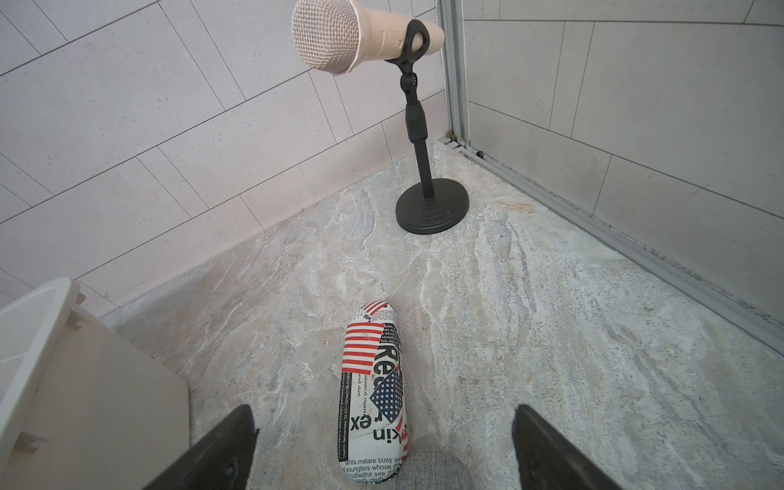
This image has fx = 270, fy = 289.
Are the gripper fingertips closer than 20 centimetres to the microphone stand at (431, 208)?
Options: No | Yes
No
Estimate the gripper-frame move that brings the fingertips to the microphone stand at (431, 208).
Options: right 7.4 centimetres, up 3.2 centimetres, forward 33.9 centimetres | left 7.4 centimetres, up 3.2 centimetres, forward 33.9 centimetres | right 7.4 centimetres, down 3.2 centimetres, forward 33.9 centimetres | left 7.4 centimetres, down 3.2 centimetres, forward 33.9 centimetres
right 7.4 centimetres, down 3.2 centimetres, forward 33.9 centimetres
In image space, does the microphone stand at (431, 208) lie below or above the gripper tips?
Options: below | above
above
